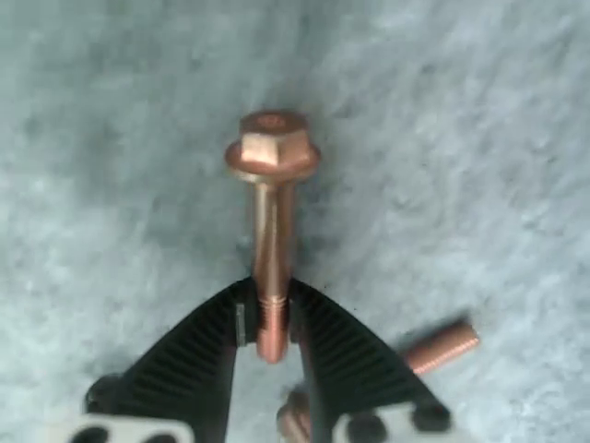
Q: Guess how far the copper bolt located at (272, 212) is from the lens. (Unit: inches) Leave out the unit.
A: 3.7
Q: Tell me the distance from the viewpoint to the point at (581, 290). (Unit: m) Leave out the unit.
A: 0.134
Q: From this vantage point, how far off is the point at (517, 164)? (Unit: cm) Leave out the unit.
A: 10.8
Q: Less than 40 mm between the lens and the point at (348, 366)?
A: no
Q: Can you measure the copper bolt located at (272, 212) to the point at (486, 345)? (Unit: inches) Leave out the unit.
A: 3.9
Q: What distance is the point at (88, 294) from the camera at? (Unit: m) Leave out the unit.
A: 0.124
